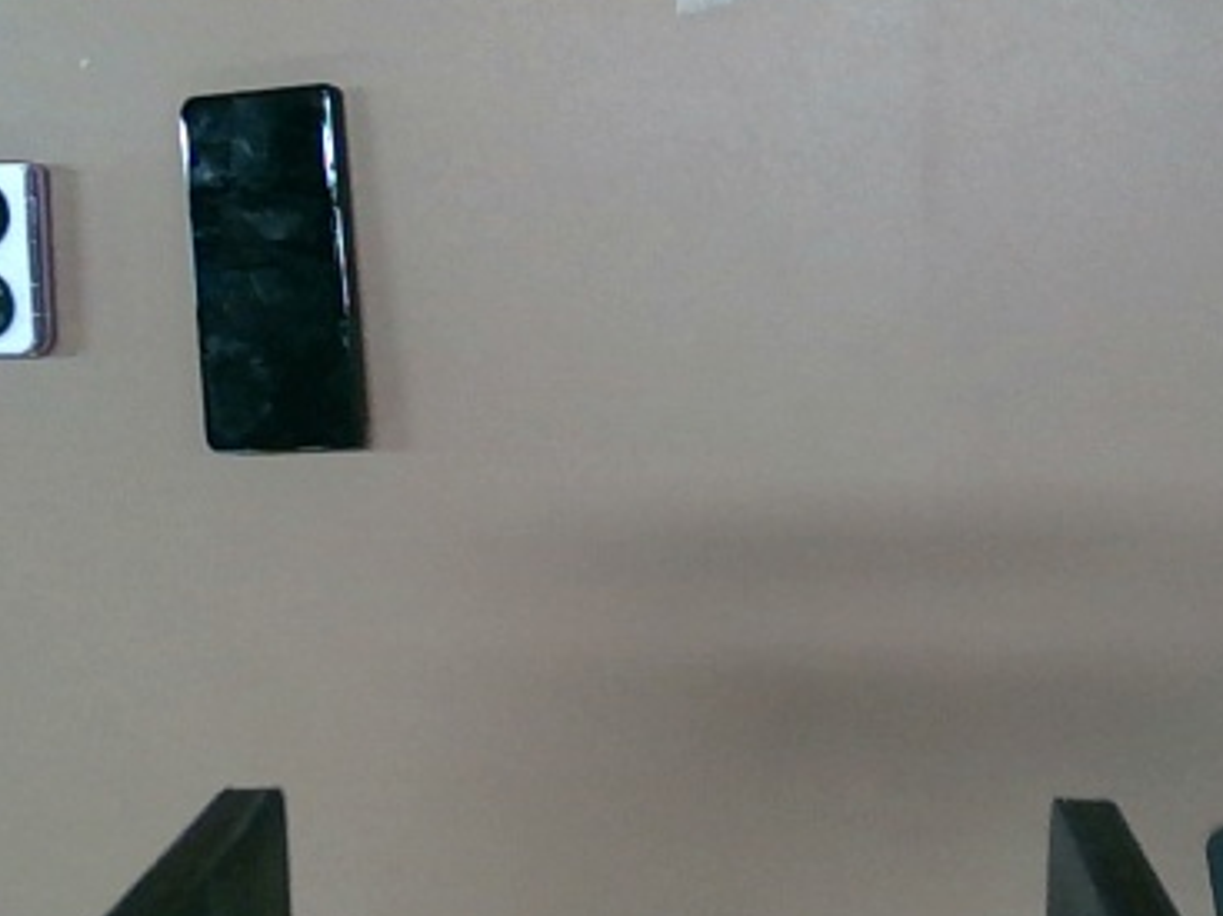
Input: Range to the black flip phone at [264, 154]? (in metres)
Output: 0.558 metres
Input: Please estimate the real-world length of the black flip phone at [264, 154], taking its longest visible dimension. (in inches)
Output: 6.2 inches
